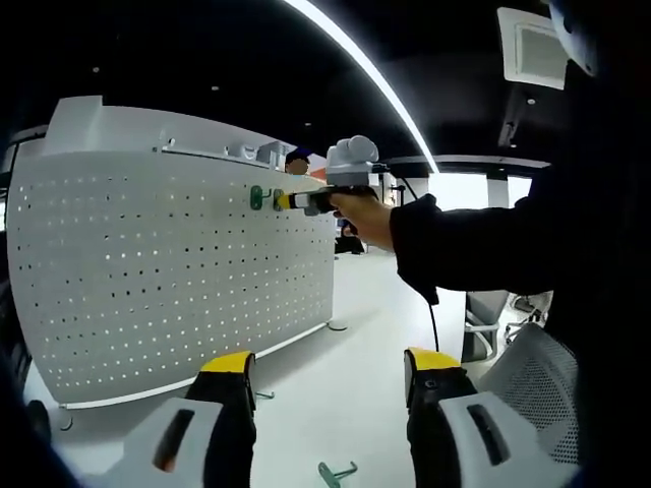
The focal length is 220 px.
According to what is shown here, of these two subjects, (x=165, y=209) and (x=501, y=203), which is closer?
(x=165, y=209)

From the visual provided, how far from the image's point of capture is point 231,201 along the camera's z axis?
0.322m

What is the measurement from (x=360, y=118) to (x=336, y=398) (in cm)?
379.6

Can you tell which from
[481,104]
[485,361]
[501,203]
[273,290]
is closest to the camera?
[273,290]

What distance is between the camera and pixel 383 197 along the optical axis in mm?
1995

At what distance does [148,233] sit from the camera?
0.712ft

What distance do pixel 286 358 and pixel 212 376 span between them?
14.45 inches

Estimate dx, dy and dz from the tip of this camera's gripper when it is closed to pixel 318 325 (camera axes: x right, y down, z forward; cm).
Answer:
(-2.1, 14.9, 43.5)

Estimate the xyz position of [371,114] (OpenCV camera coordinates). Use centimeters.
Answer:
(72.6, -226.4, 297.8)

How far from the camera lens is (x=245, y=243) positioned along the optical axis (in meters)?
0.354

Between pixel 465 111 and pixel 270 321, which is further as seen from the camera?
pixel 465 111

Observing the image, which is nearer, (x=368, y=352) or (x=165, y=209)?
(x=165, y=209)

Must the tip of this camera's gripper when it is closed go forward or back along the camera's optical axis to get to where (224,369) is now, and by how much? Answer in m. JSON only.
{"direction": "back", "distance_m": 0.044}

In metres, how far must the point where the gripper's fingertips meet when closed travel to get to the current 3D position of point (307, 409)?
0.231

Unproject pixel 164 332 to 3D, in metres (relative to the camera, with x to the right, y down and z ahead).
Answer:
(-0.246, 0.122, 0.238)

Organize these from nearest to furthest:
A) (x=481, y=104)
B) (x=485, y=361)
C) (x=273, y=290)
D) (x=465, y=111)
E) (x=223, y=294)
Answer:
(x=223, y=294) → (x=273, y=290) → (x=485, y=361) → (x=481, y=104) → (x=465, y=111)

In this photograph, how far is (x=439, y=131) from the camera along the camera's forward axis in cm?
317.5

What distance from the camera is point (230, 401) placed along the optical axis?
0.201 feet

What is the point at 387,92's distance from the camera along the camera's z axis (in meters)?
1.909

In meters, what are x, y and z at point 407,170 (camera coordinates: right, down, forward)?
(2.093, -2.142, 5.109)

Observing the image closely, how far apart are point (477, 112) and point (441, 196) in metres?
2.775

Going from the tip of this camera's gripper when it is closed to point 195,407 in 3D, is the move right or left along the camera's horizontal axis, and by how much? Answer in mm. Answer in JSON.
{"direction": "left", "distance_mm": 43}

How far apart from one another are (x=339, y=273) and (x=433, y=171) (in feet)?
16.499

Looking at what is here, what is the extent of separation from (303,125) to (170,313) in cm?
372.6

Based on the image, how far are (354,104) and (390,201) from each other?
71.73 inches

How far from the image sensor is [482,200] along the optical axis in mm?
4292

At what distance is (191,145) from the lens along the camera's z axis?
7.047ft
